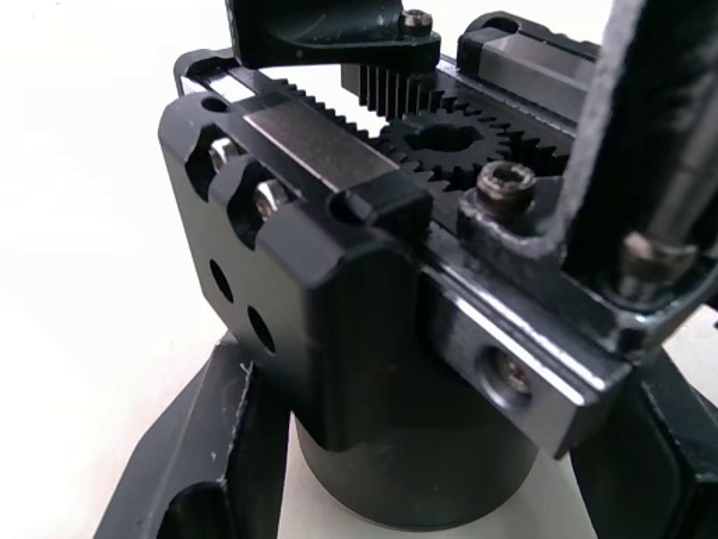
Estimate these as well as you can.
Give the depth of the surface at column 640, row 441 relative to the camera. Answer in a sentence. The camera's distance to the surface at column 640, row 441 comes out to 65 millimeters.
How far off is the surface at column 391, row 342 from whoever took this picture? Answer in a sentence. From the viewpoint of this photo, the surface at column 391, row 342 is 61 millimeters away.
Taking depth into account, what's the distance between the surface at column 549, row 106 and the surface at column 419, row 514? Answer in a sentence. The actual distance between the surface at column 549, row 106 and the surface at column 419, row 514 is close to 64 millimeters.
